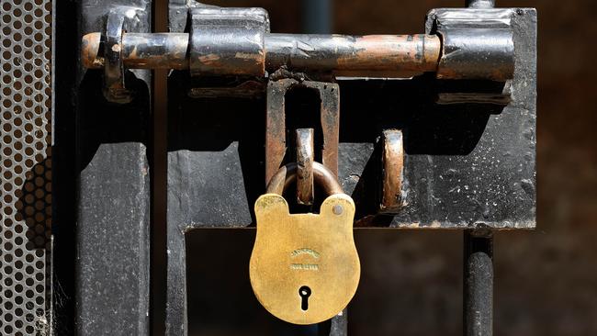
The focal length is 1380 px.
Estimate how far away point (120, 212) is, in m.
0.928
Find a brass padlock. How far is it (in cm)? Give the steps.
Location: (305, 252)
Opposite edges: (305, 322), (314, 162)
Size in pixels = sqrt((314 - 305)**2 + (322 - 162)**2) = 160 px
Real size ~ 10.1 cm
Distance from the camera = focal length * real size / size in pixels = 1380 * 10.1 / 160 = 87.1 cm
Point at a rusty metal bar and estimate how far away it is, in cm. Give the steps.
Location: (288, 52)
Opposite edges: (82, 50), (440, 52)
Size in pixels = sqrt((440 - 82)**2 + (52 - 50)**2) = 358 px
Real size ~ 22.7 cm
Distance from the camera = focal length * real size / size in pixels = 1380 * 22.7 / 358 = 87.5 cm
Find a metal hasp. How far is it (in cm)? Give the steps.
Location: (281, 117)
Opposite edges: (265, 182), (329, 83)
Size in pixels = sqrt((329 - 265)**2 + (182 - 83)**2) = 118 px
Real size ~ 7.7 cm
Distance from the camera = focal length * real size / size in pixels = 1380 * 7.7 / 118 = 90.1 cm
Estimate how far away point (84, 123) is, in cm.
92.6
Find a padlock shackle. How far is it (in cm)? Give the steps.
Location: (291, 177)
Opposite edges: (269, 180), (337, 180)
Size in pixels = 337 - 269 = 68 px
Real size ~ 4.4 cm
Distance from the camera = focal length * real size / size in pixels = 1380 * 4.4 / 68 = 89.3 cm
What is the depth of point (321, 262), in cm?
87.2
